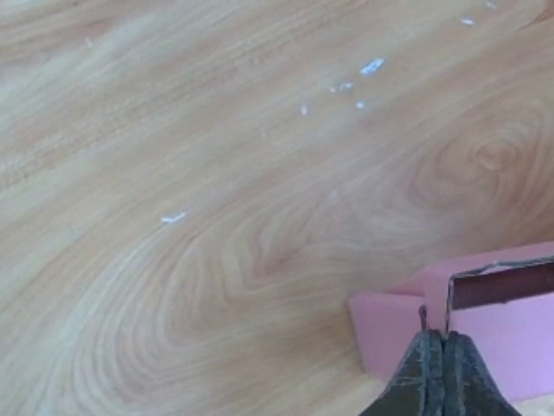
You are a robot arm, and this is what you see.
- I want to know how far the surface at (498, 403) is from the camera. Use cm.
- 10.0 cm.
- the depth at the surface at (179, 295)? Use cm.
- 23.0 cm.
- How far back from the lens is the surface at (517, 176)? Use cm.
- 24.2 cm.
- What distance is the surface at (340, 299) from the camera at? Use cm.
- 23.2 cm.
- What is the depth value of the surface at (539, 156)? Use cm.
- 24.3 cm.
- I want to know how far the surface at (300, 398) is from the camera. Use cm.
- 22.6 cm.
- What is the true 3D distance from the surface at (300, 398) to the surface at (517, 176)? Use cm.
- 10.2 cm.
